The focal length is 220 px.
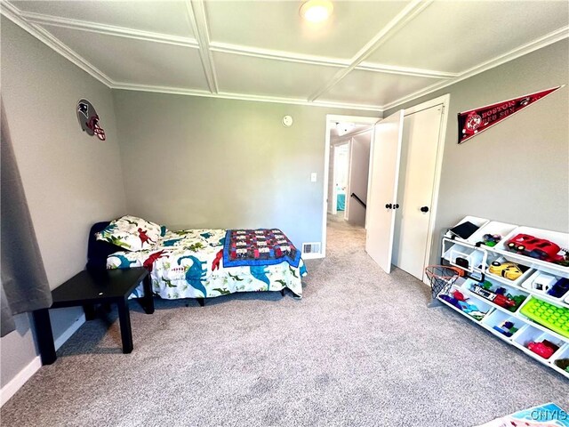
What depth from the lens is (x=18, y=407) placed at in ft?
4.15

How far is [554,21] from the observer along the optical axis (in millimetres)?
1443

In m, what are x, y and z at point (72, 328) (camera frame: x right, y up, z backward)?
(-1.76, -0.95, -1.84)

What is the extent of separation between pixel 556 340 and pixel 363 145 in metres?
4.88

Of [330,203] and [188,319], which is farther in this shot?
[330,203]

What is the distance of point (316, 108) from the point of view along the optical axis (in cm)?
320

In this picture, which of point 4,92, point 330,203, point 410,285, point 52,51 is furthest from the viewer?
point 330,203

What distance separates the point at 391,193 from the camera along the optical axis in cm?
290

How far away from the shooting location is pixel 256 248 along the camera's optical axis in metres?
2.42

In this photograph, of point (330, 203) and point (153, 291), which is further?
point (330, 203)

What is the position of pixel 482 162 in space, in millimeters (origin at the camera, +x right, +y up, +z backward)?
(1867, 482, -2096)

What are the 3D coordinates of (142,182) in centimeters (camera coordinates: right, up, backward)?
(-184, 40, -288)

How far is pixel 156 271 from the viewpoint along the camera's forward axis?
2131mm

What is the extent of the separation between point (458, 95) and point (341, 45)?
1451 mm

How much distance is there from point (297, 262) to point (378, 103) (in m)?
2.64

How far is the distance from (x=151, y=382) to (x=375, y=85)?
134 inches

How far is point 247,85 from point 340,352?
2.85 metres

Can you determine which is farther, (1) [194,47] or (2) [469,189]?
(2) [469,189]

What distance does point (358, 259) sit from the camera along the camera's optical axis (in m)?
3.55

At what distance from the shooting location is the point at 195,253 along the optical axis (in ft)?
7.29

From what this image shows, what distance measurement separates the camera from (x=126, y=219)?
8.07 ft

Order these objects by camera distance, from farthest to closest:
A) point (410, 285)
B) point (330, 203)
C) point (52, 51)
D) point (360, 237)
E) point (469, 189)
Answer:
1. point (330, 203)
2. point (360, 237)
3. point (410, 285)
4. point (469, 189)
5. point (52, 51)

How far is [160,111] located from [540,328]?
4.07 meters
